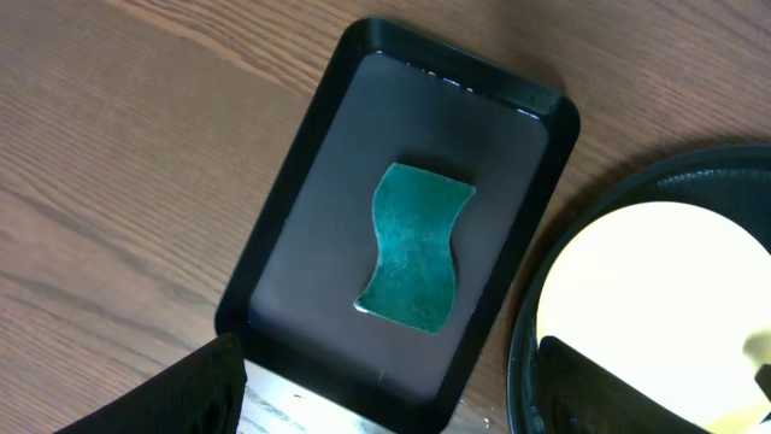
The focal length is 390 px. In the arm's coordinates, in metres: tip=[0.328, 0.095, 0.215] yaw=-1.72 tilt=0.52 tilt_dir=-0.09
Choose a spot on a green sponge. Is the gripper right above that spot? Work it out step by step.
Green sponge: at (418, 203)
Where the gripper would land: (396, 279)
Gap right in the picture: about 0.017 m
Gap up in the picture: about 0.057 m
Picture right, in the arm's axes = (cos(yaw), sin(yaw)) = (cos(-1.72), sin(-1.72)) = (-0.149, -0.989)
Picture up, in the arm's axes = (-sin(yaw), cos(yaw)) = (0.989, -0.149)
Move = gap right * picture right + gap up * picture up = 0.017 * (-0.149, -0.989) + 0.057 * (0.989, -0.149) = (0.054, -0.025) m
Goal = tip + move = (0.328, 0.095) + (0.054, -0.025) = (0.382, 0.070) m
Distance to move = sqrt(0.054^2 + (-0.025)^2) = 0.060 m
Lined up (within 0.02 m)? 0.060 >= 0.02, so no
